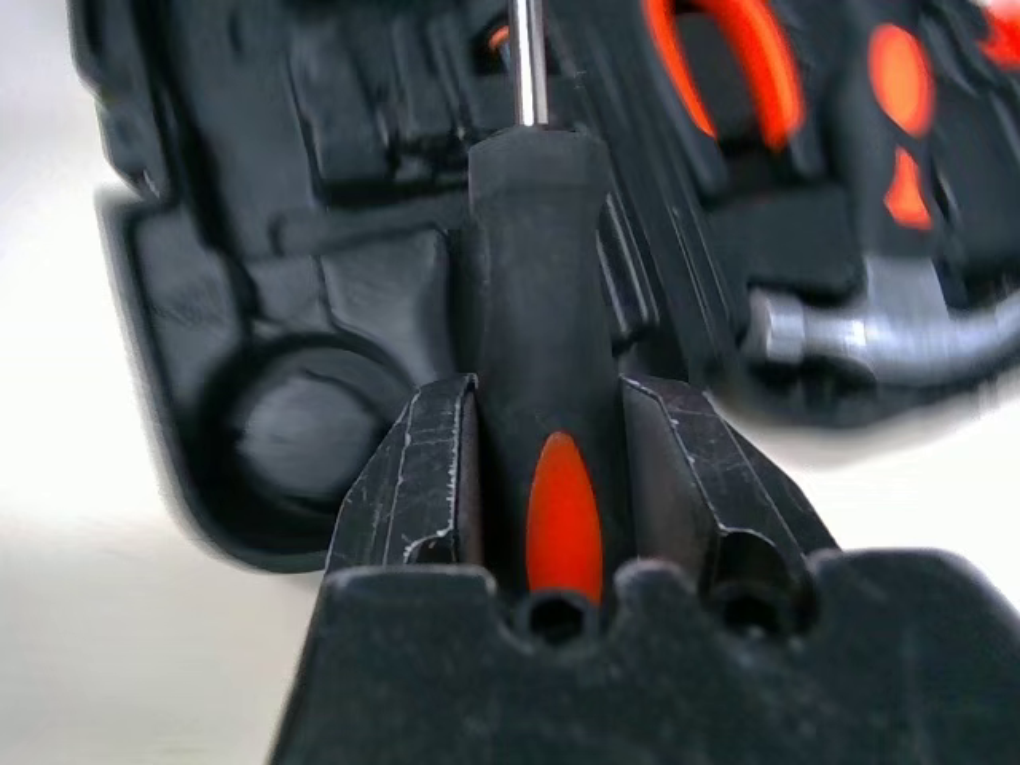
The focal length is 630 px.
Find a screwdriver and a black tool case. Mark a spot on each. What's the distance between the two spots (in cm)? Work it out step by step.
Screwdriver: at (550, 410), depth ≈ 9.3 cm
Black tool case: at (289, 136), depth ≈ 15.6 cm
Gap across the image ≈ 8.9 cm
Depth gap = 15.6 - 9.3 = 6.3 cm
Distance = sqrt(gap across the image^2 + depth gap^2) = sqrt(8.9^2 + 6.3^2) = 10.9 cm
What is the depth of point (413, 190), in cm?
15.8
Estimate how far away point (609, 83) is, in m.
0.17
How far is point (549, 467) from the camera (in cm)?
9.0
